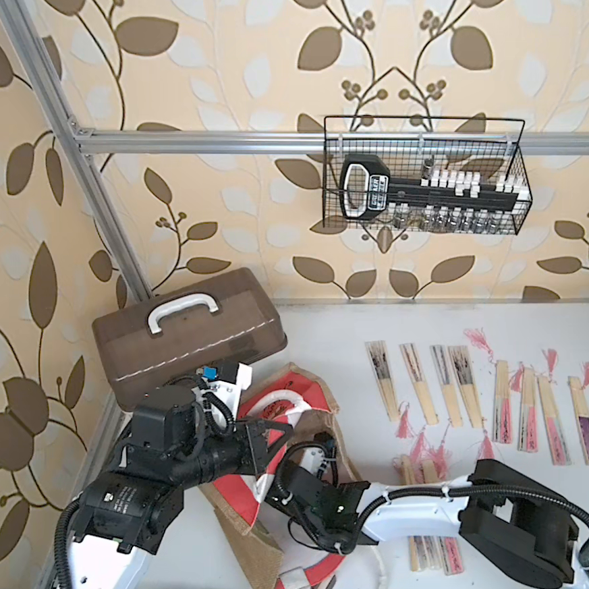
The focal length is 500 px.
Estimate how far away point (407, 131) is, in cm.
92.7
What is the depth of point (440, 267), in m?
1.18
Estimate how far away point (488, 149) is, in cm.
92.3
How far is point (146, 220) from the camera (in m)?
1.09
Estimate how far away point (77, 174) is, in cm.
96.6
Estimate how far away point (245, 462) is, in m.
0.61
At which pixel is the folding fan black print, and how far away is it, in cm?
(376, 351), 112.1 cm
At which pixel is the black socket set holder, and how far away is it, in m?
(368, 190), 0.849 m
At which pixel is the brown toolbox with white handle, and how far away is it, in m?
(231, 320), 0.910 m
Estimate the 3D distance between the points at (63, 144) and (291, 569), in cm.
85.8
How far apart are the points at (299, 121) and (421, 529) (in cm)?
74.3
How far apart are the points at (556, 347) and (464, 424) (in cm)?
30.8
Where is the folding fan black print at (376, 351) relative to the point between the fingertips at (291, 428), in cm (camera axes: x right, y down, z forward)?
13.9, -11.0, 42.5
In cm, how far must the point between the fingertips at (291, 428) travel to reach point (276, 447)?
4.0
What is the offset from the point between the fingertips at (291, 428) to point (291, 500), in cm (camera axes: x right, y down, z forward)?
0.3, 9.2, -2.6
